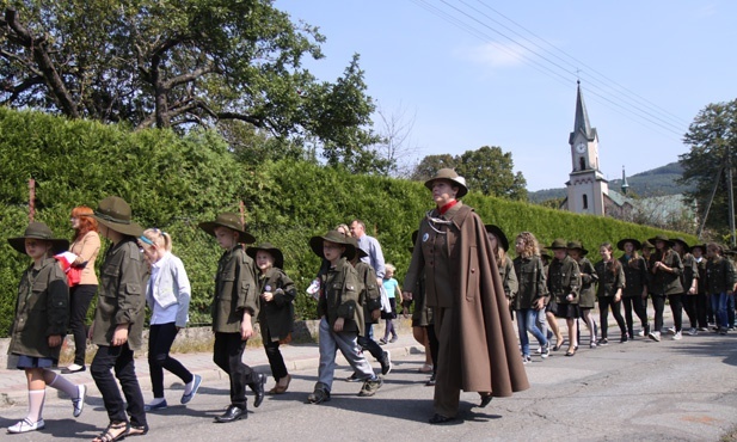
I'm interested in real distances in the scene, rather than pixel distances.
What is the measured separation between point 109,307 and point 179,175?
19.8ft

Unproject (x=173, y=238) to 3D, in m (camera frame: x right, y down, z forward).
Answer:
(-3.28, 0.29, 10.84)

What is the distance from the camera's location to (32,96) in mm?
21188

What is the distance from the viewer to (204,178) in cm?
1137

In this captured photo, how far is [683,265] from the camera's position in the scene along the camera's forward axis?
1433 centimetres

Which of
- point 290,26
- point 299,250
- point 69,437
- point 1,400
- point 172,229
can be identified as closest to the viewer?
point 69,437

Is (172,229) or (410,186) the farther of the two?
(410,186)

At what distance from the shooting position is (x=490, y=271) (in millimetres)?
5824

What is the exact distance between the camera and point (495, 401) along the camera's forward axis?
253 inches

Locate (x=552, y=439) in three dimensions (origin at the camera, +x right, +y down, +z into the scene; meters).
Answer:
(1.42, 1.69, 4.97)

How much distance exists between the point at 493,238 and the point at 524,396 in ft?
9.09

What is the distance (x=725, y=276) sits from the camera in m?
14.4

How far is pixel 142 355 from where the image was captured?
10.0 m

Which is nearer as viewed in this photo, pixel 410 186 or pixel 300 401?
pixel 300 401

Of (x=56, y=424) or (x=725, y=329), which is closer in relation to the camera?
(x=56, y=424)

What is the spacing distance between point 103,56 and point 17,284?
41.2ft

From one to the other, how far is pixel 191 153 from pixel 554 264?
21.7 ft

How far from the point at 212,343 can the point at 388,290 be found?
3.42 meters

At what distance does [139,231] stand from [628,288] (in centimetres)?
1023

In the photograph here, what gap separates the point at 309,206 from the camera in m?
13.1

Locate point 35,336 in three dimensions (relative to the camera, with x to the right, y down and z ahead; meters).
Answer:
(-2.87, 0.99, 5.52)

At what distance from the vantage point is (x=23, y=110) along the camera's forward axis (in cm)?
945

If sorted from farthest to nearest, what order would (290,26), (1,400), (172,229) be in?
(290,26)
(172,229)
(1,400)
